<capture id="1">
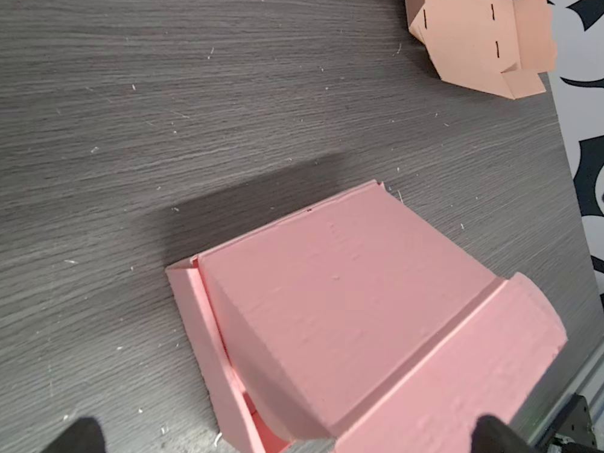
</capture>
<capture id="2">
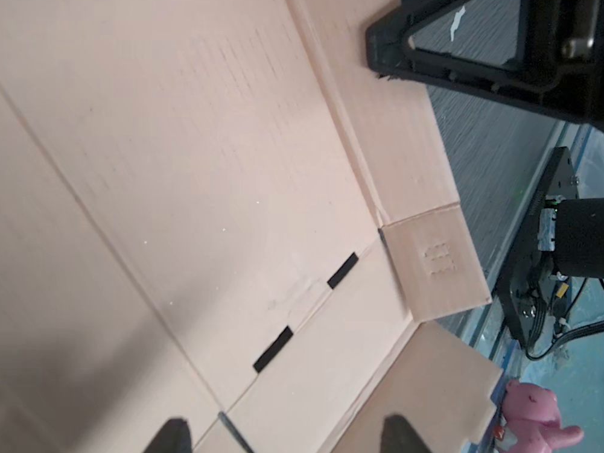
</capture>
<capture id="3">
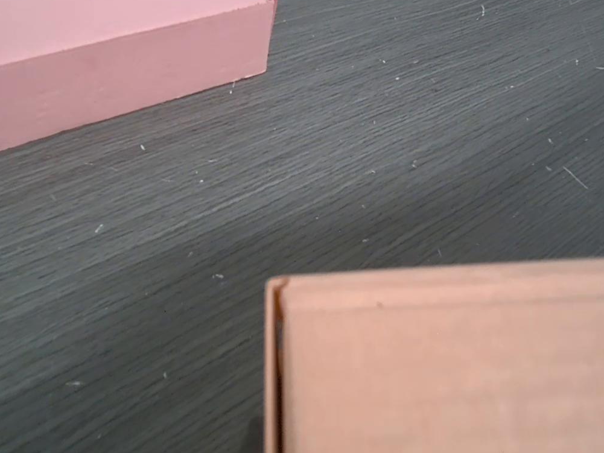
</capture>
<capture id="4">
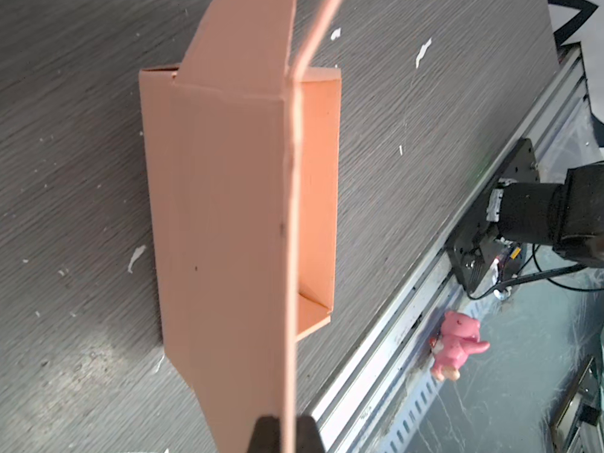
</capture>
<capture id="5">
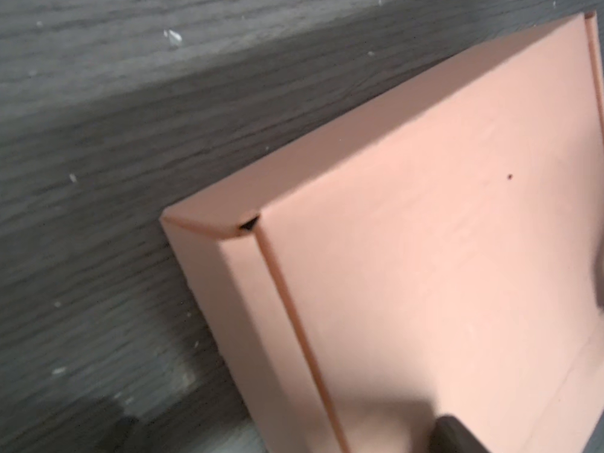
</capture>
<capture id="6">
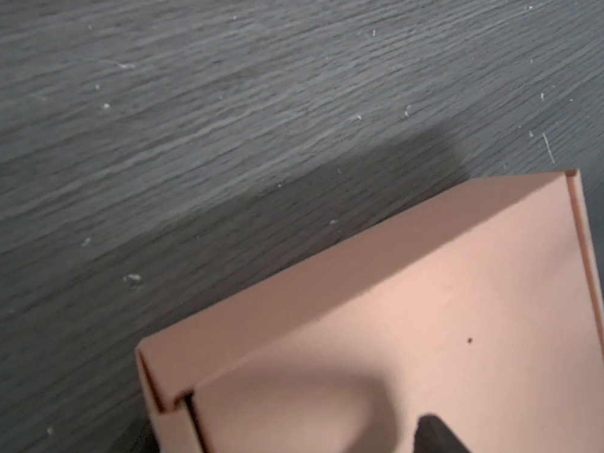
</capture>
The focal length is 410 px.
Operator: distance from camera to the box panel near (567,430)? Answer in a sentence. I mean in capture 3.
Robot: The photo places the box panel near (567,430) at a depth of 5.7 centimetres.
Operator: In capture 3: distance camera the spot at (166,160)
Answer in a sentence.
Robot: The estimated depth of the spot at (166,160) from the camera is 18.6 centimetres.
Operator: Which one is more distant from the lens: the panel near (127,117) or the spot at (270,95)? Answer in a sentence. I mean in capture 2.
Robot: When the panel near (127,117) and the spot at (270,95) are compared by camera distance, the farther is the spot at (270,95).
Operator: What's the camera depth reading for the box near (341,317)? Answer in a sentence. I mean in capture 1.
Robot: The box near (341,317) is at a depth of 19.3 centimetres.
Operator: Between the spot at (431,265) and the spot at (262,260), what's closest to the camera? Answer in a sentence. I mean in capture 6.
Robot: Of the spot at (262,260) and the spot at (431,265), the one nearer the lens is the spot at (431,265).
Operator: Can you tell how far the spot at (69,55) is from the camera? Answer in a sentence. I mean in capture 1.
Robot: The z-distance from the camera to the spot at (69,55) is 20.8 centimetres.
